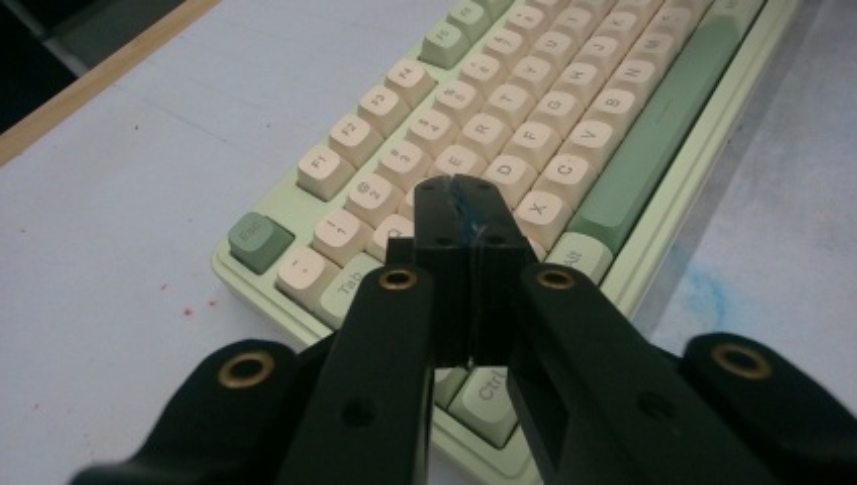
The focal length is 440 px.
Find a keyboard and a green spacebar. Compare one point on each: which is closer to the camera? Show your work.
Keyboard: at (562, 98), depth ≈ 17.3 cm
Green spacebar: at (609, 213), depth ≈ 14.3 cm
Comparison: 14.3 < 17.3
Closer: green spacebar
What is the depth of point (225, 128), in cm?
26.7
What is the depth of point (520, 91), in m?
0.179
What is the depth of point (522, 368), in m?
0.084
